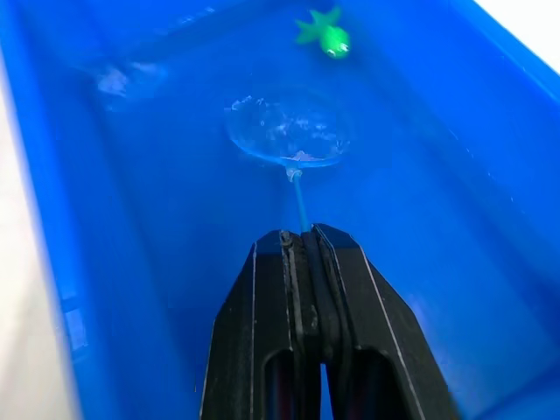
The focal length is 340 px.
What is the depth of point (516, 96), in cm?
12.9
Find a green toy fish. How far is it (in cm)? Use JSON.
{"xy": [333, 38], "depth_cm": 18.8}
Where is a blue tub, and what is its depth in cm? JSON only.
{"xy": [444, 187], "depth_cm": 16.1}
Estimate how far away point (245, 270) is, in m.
0.069
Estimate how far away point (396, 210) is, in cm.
16.0
